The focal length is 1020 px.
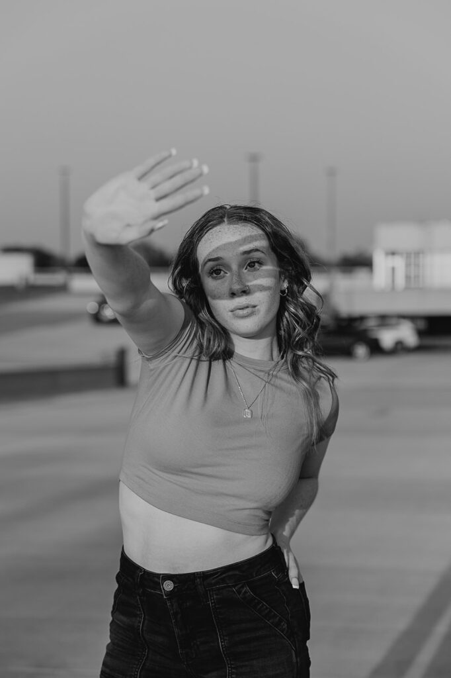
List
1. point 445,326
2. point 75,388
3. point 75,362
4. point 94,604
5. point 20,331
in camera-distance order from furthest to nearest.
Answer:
point 445,326 → point 20,331 → point 75,362 → point 75,388 → point 94,604

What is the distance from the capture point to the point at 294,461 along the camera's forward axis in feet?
8.03

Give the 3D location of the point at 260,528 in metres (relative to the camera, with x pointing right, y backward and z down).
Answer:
(0.08, -2.42, 0.45)

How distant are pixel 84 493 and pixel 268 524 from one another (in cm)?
649

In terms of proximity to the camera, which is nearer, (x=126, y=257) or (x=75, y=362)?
(x=126, y=257)

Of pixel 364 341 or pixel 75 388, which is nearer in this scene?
pixel 75 388

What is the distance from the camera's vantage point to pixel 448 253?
65.0 metres

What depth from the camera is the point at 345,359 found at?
108ft

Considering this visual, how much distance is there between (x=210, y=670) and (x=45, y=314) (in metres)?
45.4

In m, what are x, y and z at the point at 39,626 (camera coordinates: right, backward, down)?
(-0.93, -5.11, 1.44)

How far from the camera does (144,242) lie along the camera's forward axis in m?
2.39

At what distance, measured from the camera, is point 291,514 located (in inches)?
106

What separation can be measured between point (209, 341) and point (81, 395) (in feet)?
57.5

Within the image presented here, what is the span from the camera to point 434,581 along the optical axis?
596 cm

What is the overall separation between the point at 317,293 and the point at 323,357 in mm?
181

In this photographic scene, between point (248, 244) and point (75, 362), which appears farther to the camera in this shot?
point (75, 362)

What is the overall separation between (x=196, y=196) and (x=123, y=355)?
19798mm

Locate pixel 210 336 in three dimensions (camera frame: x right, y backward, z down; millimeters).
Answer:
(-36, -2451, -7)

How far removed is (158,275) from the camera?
6141 cm

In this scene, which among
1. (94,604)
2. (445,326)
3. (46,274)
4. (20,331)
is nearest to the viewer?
(94,604)

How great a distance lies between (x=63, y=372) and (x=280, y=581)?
1895cm

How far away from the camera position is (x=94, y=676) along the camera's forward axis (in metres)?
4.47

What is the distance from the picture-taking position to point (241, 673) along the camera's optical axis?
2.37 metres
